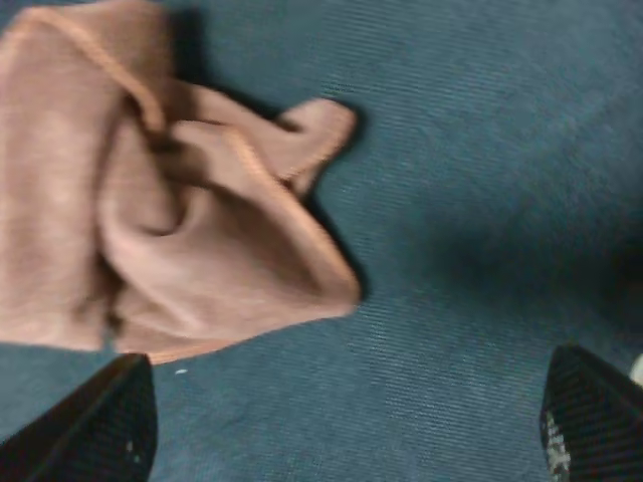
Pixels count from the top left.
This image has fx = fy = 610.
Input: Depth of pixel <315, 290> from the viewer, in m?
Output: 0.229 meters
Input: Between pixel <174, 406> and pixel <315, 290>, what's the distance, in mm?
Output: 90 millimeters
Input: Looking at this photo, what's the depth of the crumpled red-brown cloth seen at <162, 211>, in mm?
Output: 202 millimeters
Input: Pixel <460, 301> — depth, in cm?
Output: 24.5 centimeters
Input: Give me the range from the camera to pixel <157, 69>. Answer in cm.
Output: 21.1 centimeters
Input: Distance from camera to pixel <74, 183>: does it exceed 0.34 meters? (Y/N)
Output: N
